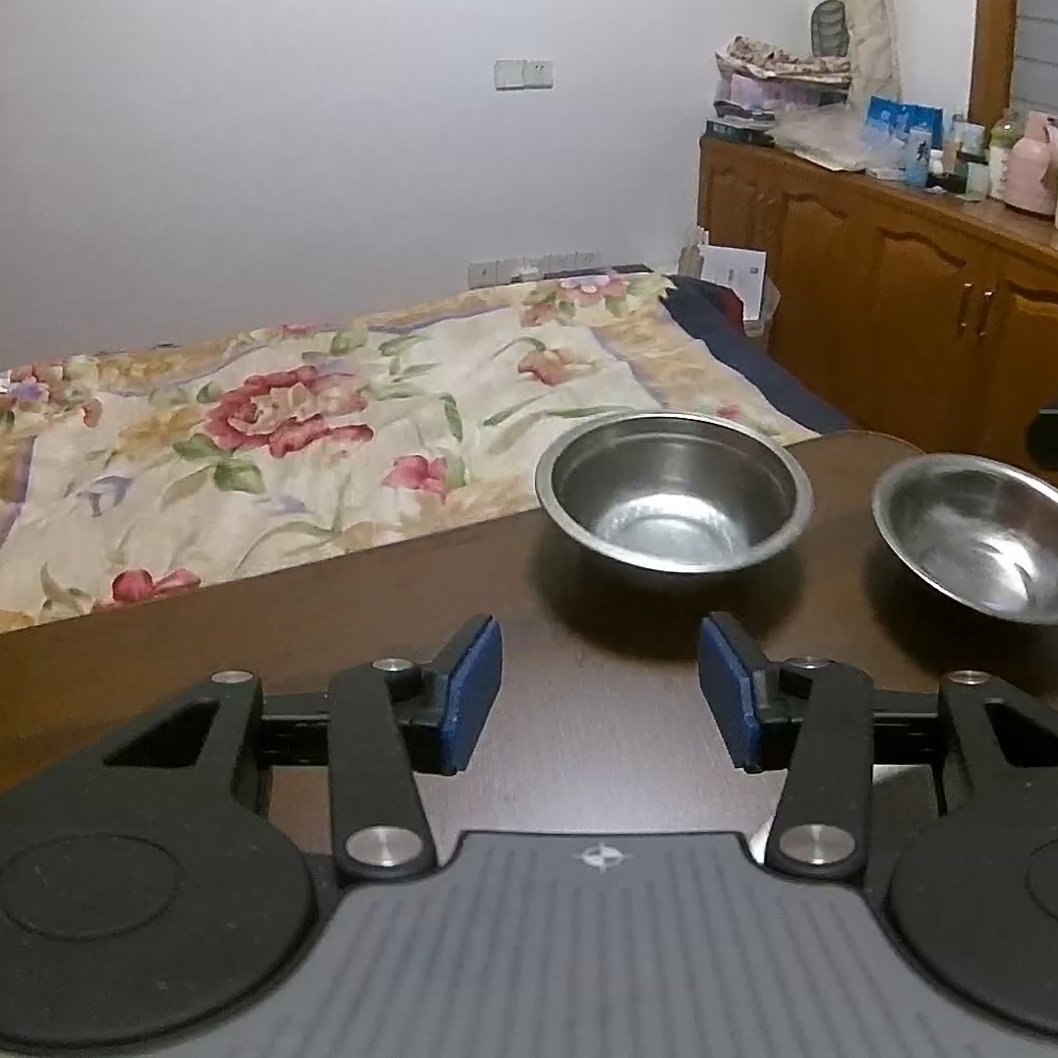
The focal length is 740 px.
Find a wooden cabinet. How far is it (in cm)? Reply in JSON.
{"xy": [944, 292], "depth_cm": 143.7}
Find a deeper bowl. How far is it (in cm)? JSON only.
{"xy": [674, 494], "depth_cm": 39.7}
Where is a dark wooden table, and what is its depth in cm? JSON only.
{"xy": [226, 654], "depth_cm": 29.3}
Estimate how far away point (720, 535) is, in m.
0.379
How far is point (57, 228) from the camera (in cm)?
149.8
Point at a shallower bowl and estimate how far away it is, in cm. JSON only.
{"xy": [993, 538], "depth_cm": 37.6}
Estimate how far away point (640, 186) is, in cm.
220.2
